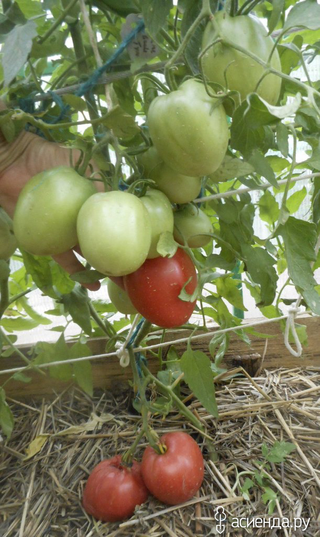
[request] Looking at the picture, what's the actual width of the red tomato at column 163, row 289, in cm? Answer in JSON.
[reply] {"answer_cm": 7.2}
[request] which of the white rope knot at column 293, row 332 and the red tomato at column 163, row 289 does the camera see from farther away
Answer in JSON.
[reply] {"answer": "white rope knot"}
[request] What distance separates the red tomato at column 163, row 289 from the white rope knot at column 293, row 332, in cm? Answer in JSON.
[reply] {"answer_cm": 20.4}
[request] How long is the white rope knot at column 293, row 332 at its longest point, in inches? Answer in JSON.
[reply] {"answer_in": 2.3}
